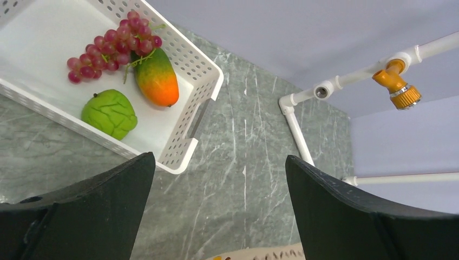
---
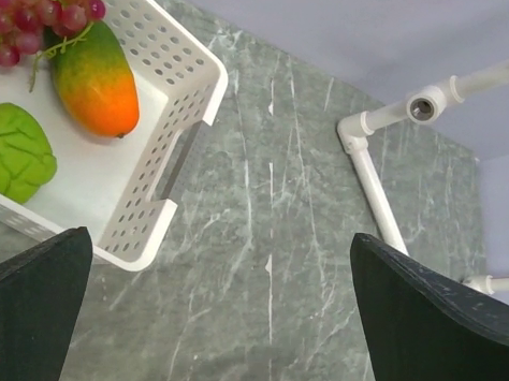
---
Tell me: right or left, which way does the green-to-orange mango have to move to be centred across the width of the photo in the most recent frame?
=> Right.
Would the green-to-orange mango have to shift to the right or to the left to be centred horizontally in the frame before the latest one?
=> Right.
